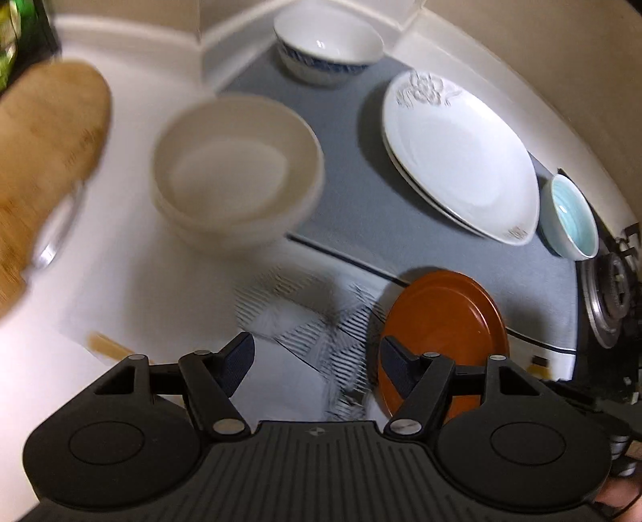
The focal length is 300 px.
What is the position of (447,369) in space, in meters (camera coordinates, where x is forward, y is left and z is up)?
(0.087, -0.042, -0.032)

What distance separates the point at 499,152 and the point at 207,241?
0.360 metres

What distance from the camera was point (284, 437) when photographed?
5.8 centimetres

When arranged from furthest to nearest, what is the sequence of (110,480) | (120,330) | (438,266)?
1. (438,266)
2. (120,330)
3. (110,480)

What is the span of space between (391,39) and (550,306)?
1.345 feet

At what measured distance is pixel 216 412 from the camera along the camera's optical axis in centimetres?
6.7

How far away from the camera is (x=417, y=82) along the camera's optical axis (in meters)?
0.291

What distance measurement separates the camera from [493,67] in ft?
1.220

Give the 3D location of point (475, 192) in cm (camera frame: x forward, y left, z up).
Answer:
(30.4, -18.1, 8.9)

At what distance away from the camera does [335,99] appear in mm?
289

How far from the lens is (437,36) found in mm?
371

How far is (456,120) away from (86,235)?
418 mm

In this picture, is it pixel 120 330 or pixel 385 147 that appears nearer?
pixel 120 330

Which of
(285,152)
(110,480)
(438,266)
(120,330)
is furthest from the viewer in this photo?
(438,266)

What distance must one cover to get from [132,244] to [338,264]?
170mm

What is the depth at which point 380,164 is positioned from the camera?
28.0 centimetres

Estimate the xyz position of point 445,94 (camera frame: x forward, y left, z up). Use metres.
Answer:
(0.300, -0.156, 0.215)

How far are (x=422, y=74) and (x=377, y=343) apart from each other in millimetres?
310

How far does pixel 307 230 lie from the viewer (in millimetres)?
245

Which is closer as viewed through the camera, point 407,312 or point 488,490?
point 488,490

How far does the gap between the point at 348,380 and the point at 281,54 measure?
0.312 meters

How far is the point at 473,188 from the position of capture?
0.304 meters

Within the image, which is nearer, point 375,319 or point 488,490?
point 488,490
